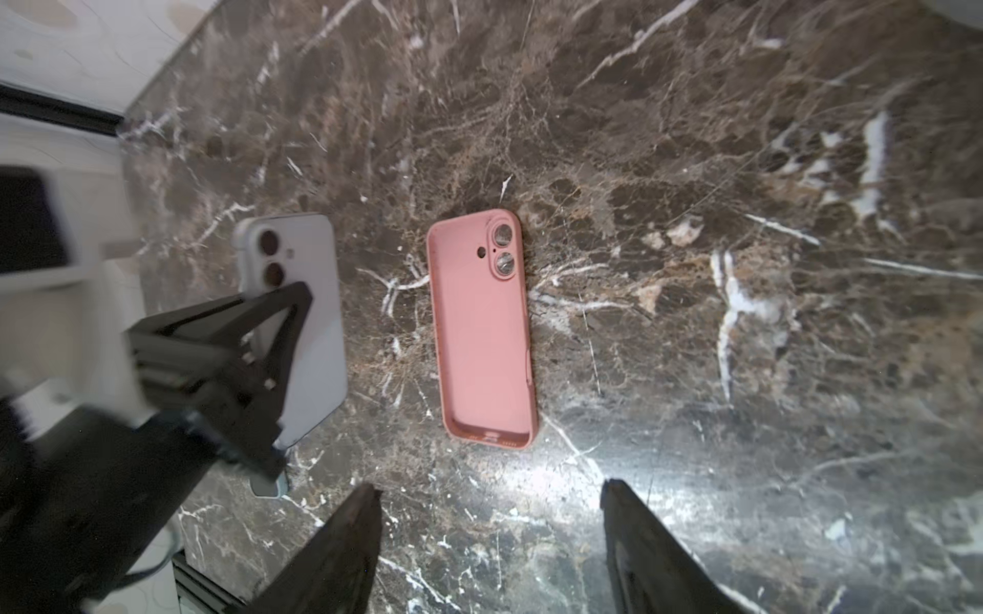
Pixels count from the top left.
What's the approach distance from the fingertips to the pink phone case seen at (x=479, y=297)?

15.7 centimeters

Relative to my fingertips, how far to the side is the pink phone case?

Left by 0.9 centimeters

